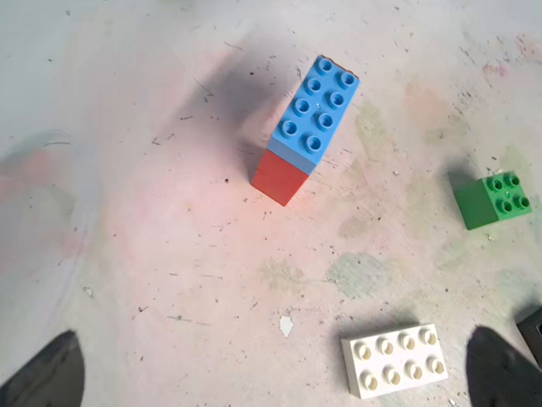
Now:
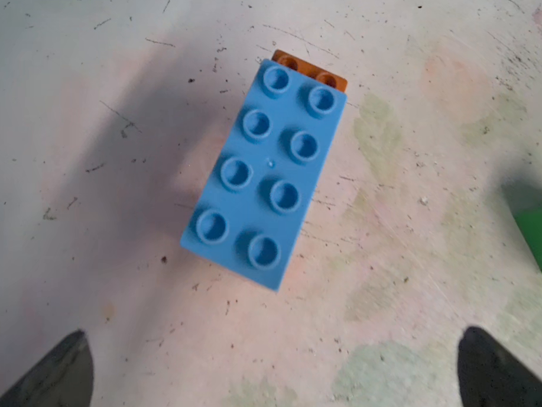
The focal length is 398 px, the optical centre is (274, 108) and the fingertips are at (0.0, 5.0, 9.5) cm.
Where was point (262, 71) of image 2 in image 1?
[316, 61]
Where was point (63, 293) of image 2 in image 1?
[162, 189]
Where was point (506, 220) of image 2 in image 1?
[447, 194]
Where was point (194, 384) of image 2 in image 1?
[240, 257]
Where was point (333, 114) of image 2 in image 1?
[351, 88]
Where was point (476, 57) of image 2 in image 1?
[441, 89]
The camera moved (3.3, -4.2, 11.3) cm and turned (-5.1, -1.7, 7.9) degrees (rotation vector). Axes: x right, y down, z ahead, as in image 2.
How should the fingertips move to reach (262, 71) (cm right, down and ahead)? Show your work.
Match in image 1: (316, 61)
Lens distortion: small
Corrected for the turn = (316, 61) rotated by (5.1, 1.7, -7.9) degrees = (319, 18)
Parallax in x = 319 - 262 = 57 px
Pixels from centre = 319 - 274 = 45 px
Depth = (focal length * move right - pixels from centre * move ahead) / parallax = (398 * 3.3 - 45 * 11.3) / 57 = (1313.4 - 508.5) / 57 = 804.9 / 57 = 14.1 cm
Right of the camera = (x - centre x) * depth / focal length = (262 - 274) * 14.1 / 398 = -0.4 cm
Down from the camera = (y - centre y) * depth / focal length = (71 - 108) * 14.1 / 398 = -1.3 cm
Offset = (right, down, depth) - fingertips = (-0.4, -1.3, 14.1) - (0.0, 5.0, 9.5) = (-0.4, -6.3, 4.6) cm
Is that point where the fingertips would close? no
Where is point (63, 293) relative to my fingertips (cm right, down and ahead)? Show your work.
Match in image 1: (162, 189)
Lens distortion: small
Corrected for the turn = (162, 189) rotated by (5.1, 1.7, -7.9) degrees = (186, 166)
Parallax in y = 166 - 293 = -127 px
Pixels from centre = 166 - 108 = 58 px
Depth = (focal length * move down - pixels from centre * move ahead) / parallax = (398 * (-4.2) - 58 * 11.3) / (-127) = (-1671.6 - 655.4) / (-127) = -2327 / (-127) = 18.3 cm
Right of the camera ~ -9.7 cm
Down from the camera ~ 7.9 cm
Offset = (right, down, depth) - fingertips = (-9.7, 7.9, 18.3) - (0.0, 5.0, 9.5) = (-9.7, 2.9, 8.8) cm
Is that point where the fingertips would close? no
